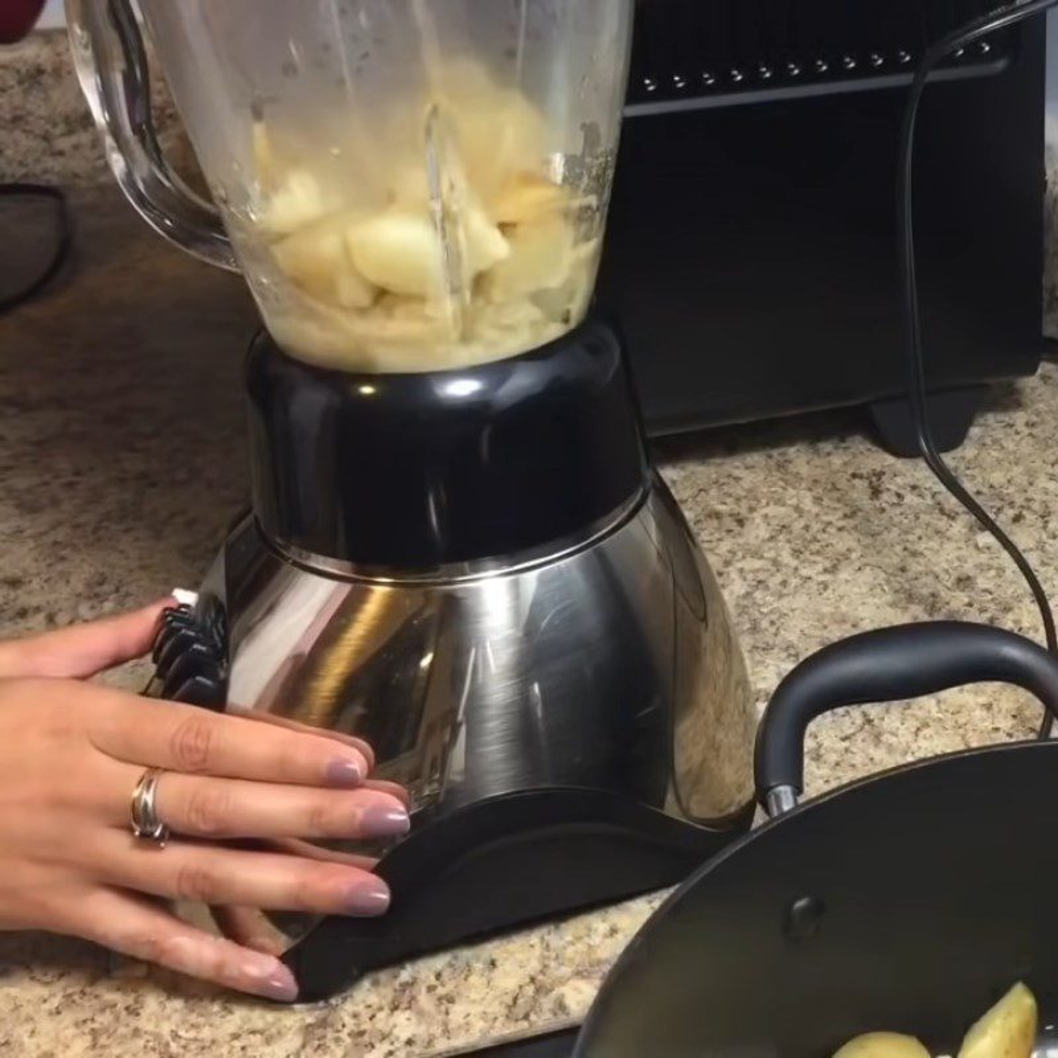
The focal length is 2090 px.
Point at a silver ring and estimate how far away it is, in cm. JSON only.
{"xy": [147, 810], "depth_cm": 62.2}
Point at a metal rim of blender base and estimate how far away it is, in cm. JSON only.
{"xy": [463, 568], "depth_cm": 60.7}
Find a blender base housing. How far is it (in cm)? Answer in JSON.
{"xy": [478, 640], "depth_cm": 60.4}
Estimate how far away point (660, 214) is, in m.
0.80
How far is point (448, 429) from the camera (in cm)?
59.4
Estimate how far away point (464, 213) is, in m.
0.60
